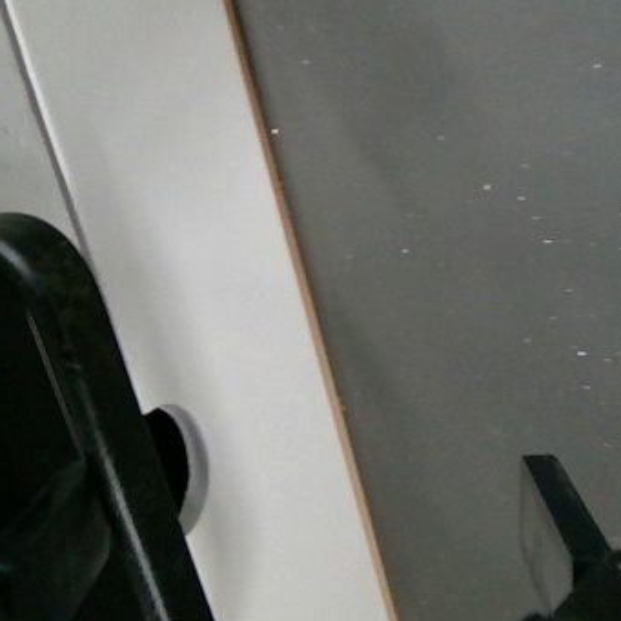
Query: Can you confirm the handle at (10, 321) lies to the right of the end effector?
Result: no
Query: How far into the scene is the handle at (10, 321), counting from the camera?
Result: 15.1 cm
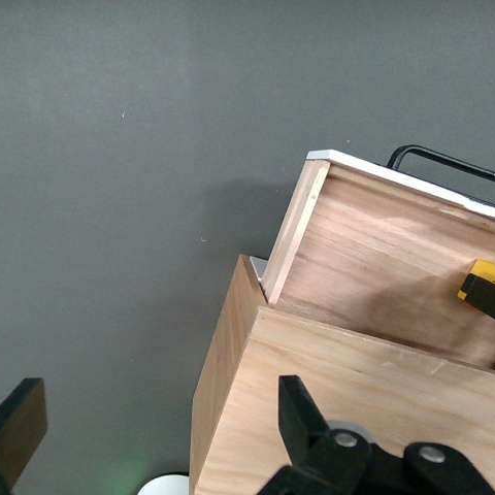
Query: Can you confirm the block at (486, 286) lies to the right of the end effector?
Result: yes
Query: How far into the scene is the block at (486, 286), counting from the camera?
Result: 41.2 cm
